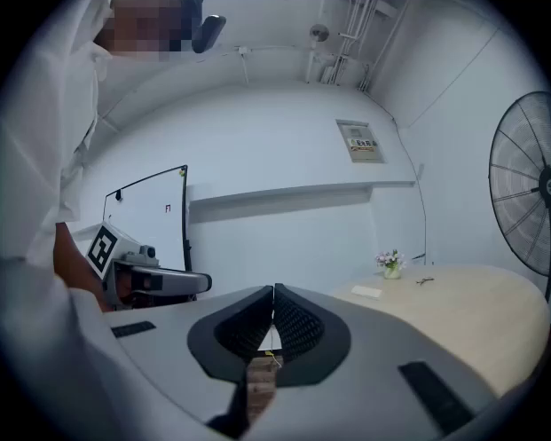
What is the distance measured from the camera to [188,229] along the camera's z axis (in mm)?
1124

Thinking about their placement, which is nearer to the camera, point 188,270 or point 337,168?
point 188,270

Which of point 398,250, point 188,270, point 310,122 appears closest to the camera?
point 188,270

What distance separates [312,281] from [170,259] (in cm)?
112.1

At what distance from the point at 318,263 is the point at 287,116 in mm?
1423

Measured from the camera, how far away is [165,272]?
13.6 centimetres

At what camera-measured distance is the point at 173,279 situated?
5.48 inches

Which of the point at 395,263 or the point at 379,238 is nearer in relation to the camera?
the point at 395,263

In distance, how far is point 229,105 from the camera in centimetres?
120.4

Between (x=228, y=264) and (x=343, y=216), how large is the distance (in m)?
1.087

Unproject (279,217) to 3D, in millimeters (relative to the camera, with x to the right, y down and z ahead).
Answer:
(30, -22, 1130)

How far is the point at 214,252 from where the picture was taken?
3.580 feet

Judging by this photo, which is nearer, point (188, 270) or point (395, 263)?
point (395, 263)

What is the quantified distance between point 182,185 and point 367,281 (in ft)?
4.783

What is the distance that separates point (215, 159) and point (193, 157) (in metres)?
0.241

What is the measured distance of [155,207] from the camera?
34.59 inches

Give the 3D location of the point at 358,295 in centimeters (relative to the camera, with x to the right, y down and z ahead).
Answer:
(40.9, 37.2, 55.7)

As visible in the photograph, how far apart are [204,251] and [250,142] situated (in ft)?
3.448

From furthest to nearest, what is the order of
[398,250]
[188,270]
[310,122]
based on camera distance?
[310,122] > [398,250] > [188,270]

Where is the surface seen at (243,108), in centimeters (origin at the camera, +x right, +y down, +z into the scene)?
(-34.7, -120.0, 118.4)

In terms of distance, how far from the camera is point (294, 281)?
3.440 feet

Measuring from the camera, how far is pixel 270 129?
3.671ft

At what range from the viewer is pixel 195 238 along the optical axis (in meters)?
1.111
